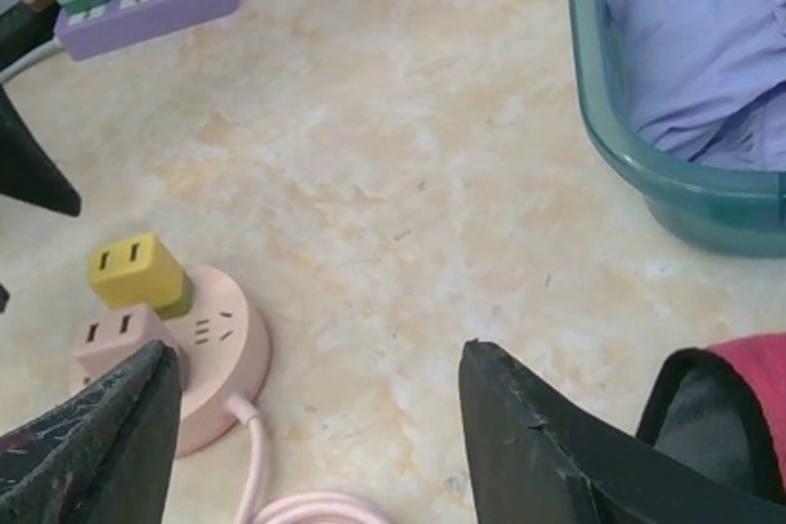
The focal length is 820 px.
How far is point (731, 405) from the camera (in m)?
0.340
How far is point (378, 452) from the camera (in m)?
0.396
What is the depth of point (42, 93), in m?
0.703
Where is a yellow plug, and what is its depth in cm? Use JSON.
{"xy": [135, 272], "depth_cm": 41.7}
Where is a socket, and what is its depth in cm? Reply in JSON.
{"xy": [192, 0], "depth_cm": 67.9}
